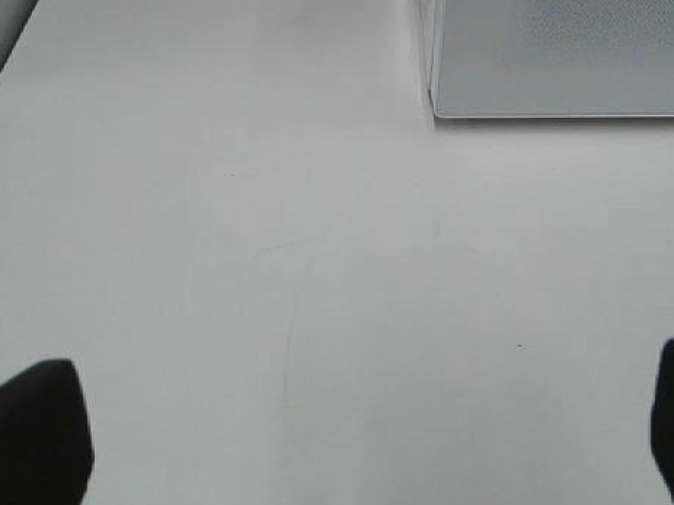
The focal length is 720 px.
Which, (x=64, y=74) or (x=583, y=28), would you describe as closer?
(x=583, y=28)

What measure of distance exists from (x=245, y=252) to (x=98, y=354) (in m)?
0.108

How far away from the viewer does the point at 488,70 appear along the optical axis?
0.494 m

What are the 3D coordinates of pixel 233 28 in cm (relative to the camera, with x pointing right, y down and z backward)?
(-9.0, -19.6, -63.4)

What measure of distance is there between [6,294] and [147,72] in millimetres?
229

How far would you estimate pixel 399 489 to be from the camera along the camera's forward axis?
36.8 cm

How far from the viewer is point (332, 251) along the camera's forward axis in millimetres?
470

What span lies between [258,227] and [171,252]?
59 mm

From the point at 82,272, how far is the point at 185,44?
0.814 feet

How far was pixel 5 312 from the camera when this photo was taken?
0.450 meters

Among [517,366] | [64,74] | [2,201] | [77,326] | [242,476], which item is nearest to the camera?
[242,476]

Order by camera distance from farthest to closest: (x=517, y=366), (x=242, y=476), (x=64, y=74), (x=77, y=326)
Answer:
1. (x=64, y=74)
2. (x=77, y=326)
3. (x=517, y=366)
4. (x=242, y=476)

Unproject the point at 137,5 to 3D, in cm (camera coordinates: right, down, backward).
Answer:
(-18.0, -22.4, -66.3)

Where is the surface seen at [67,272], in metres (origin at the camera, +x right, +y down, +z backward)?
(-0.170, 0.013, -0.468)

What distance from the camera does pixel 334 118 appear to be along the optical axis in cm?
55.3

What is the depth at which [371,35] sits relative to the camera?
2.035ft

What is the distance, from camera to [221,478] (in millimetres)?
377

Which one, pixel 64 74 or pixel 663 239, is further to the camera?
pixel 64 74

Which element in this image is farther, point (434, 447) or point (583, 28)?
point (583, 28)

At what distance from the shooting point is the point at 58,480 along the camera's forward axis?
0.371 feet

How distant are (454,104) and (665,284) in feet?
0.625

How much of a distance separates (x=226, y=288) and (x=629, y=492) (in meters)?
0.256

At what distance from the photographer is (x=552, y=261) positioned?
456mm
